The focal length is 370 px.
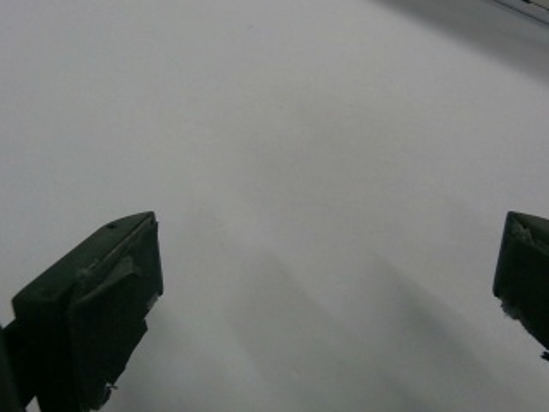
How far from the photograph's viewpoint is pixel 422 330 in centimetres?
11.8

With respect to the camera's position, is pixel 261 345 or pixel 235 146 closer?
pixel 261 345

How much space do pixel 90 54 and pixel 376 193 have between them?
156 millimetres

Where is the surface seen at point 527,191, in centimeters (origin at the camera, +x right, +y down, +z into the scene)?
(9.9, -0.6, 14.1)

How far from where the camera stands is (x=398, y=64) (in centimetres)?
17.8

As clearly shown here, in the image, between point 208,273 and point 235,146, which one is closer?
point 208,273

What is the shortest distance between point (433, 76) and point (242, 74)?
0.091 metres

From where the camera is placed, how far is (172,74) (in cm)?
18.0

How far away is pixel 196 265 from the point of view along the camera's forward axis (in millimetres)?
133

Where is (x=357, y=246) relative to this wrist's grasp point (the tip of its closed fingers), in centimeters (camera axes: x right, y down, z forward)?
(1.5, 0.8, 2.2)

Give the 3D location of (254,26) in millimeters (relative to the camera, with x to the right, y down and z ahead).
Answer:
(-10, -94, 196)

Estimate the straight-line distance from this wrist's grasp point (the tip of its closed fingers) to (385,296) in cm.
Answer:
3.5

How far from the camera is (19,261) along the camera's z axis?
13.7 cm

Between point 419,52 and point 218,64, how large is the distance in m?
0.099

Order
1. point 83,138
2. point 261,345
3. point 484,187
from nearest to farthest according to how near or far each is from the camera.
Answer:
point 261,345, point 484,187, point 83,138

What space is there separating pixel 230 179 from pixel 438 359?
97 millimetres

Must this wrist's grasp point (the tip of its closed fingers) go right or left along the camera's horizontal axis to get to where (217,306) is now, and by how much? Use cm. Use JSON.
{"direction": "left", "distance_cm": 3.4}

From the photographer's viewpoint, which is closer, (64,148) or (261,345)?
(261,345)

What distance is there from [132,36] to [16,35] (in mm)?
61

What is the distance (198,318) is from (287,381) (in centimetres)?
3.5

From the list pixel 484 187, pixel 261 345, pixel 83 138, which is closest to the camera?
pixel 261 345

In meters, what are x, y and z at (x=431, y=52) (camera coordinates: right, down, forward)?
(0.078, -0.076, 0.180)

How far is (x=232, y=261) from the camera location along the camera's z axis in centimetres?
13.3

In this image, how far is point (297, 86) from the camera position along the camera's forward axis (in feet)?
0.568

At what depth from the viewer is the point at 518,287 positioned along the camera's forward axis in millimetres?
80

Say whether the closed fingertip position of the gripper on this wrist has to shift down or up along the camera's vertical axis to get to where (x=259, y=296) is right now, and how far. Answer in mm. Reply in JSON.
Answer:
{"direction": "down", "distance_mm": 24}

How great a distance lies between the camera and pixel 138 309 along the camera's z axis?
8.0cm
